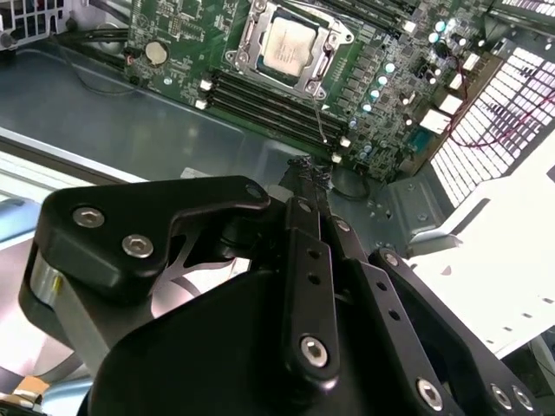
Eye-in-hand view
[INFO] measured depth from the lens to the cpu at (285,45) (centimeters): 30.4
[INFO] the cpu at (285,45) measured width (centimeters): 3.9
